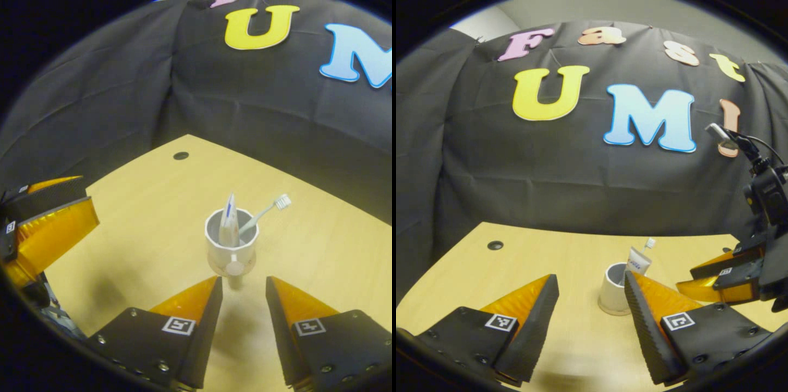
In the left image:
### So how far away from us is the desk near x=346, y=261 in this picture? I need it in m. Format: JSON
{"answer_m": 0.232}

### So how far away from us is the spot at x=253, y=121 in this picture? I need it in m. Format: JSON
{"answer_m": 0.561}

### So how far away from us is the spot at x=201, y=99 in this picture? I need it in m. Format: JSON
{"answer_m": 0.669}

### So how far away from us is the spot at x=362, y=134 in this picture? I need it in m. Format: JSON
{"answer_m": 0.275}

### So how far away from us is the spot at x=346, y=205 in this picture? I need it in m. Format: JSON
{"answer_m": 0.346}

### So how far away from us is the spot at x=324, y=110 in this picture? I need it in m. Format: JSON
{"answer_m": 0.336}

